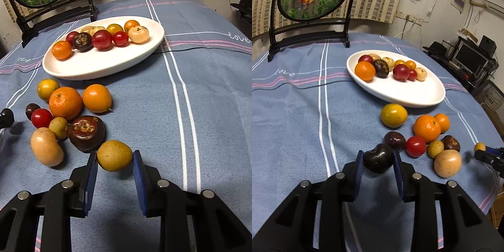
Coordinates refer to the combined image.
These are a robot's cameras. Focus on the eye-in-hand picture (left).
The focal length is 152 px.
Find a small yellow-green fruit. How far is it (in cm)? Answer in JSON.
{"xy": [115, 155], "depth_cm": 10.9}
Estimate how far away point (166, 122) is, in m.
0.163
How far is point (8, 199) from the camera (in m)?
0.141
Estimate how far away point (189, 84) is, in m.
0.185
